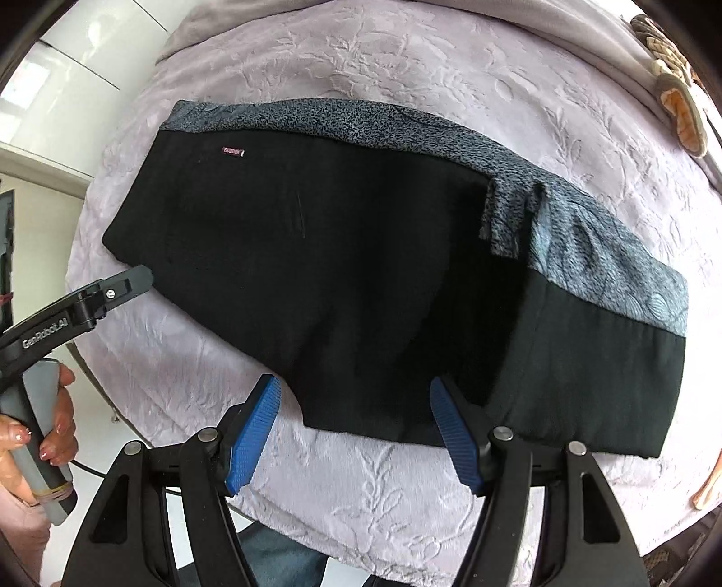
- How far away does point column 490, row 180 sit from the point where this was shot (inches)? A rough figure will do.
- I'd say 5 inches.
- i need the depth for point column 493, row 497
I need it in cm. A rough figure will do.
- I'd estimate 5 centimetres.
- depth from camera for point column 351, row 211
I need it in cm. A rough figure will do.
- 17 centimetres.
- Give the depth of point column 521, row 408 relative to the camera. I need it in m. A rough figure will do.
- About 0.12 metres.
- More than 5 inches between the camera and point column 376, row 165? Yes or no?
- yes
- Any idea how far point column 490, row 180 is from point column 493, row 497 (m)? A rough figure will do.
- I get 0.16 metres.
